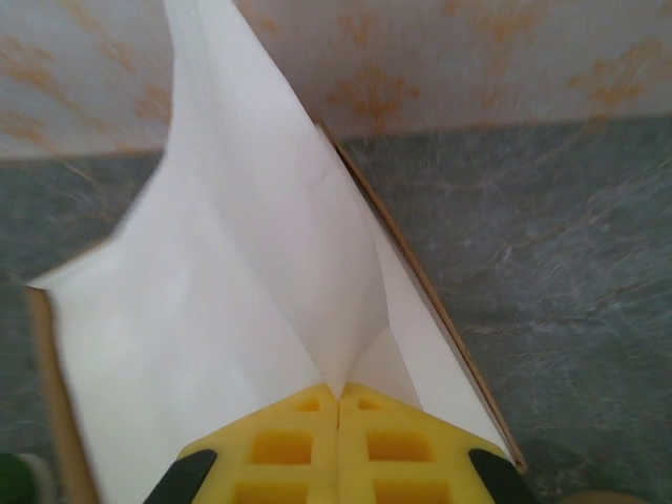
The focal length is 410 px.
the depth at the spot at pixel (108, 376) (m)?
0.224 meters
Give me the depth of the spot at pixel (43, 210). [m]
0.334 meters
Find the depth of the spot at pixel (96, 422). [m]
0.219 meters
Give me the range from the camera to the spot at pixel (402, 245). [m]
0.212 meters
Can you tell me whether the spot at pixel (273, 33) or the spot at pixel (396, 209) is closer to the camera?
The spot at pixel (273, 33)
Depth reading at the spot at pixel (656, 254) (m)?
0.234 meters
